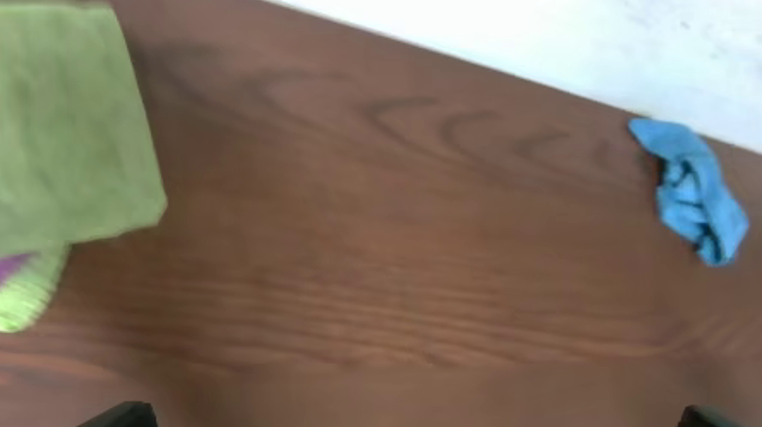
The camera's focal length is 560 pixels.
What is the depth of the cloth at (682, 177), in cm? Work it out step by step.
Actual span: about 22.2 cm
Endpoints: (652, 120), (727, 262)
Span in the image = sqrt((727 - 652)^2 + (262 - 120)^2) = 161 px
Depth = focal length * actual span / span in the image = 560 * 22.2 / 161 = 77.2 cm
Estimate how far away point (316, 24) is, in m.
0.55
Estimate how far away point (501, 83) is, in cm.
67.4
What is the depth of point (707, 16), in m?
0.68
